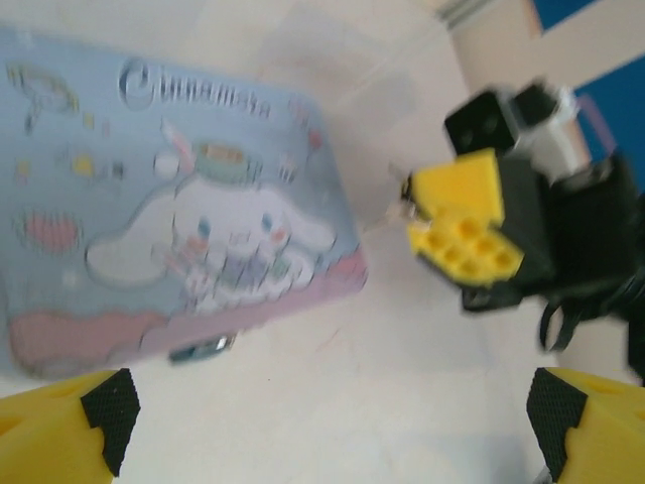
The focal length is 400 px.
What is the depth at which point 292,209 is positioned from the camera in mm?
214

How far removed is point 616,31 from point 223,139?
677 millimetres

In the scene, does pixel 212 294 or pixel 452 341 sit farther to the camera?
pixel 452 341

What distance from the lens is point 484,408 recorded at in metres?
0.43

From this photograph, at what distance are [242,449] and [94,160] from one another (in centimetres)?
18.0

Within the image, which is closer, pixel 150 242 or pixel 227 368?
pixel 150 242

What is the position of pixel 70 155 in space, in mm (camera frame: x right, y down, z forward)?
(-93, -31, 144)

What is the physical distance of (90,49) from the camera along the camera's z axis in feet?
0.53

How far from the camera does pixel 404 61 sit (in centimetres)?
55.1

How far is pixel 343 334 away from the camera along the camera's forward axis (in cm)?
31.7

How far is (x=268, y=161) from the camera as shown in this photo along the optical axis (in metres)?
0.21

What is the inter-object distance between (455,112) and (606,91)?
50.1 centimetres

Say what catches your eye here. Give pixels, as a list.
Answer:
- padlock (202,348)

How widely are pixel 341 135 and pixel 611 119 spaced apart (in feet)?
1.53

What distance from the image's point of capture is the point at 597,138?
0.60 m

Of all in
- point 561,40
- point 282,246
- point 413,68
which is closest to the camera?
point 282,246

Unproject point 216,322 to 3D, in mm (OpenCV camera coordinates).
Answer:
(-45, 34, 165)

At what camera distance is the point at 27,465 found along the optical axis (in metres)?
0.06
